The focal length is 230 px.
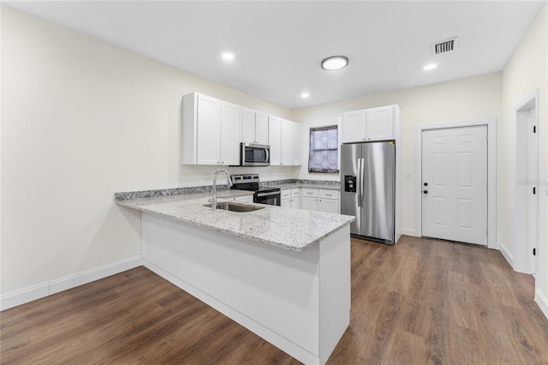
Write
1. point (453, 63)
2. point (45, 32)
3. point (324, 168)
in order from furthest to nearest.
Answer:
point (324, 168) → point (453, 63) → point (45, 32)

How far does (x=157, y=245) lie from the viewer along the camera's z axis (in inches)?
112

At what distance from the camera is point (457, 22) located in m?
2.40

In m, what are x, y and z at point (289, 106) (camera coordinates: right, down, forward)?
(0.38, -1.84, 5.70)

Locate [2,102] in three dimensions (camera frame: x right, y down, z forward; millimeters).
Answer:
(-2468, -729, 2139)

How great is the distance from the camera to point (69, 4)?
2168mm

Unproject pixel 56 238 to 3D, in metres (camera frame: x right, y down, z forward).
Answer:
(-2.29, 0.59, 2.47)

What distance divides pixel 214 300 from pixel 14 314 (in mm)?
1783

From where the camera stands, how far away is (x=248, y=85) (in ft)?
13.8

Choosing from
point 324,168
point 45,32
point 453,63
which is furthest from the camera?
point 324,168

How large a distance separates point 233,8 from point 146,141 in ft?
6.43

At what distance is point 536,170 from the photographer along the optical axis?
249cm

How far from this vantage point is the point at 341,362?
5.20ft

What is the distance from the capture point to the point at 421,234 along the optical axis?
4.32 meters

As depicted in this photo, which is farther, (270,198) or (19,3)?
(270,198)

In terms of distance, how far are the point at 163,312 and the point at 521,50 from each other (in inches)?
189

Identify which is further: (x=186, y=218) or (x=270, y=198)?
(x=270, y=198)

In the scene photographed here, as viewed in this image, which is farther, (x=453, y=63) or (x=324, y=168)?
(x=324, y=168)

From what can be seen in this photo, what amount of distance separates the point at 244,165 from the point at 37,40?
285cm

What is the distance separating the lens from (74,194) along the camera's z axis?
257cm

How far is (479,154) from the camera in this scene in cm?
383

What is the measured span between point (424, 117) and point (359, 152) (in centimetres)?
131

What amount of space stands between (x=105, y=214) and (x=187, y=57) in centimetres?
226
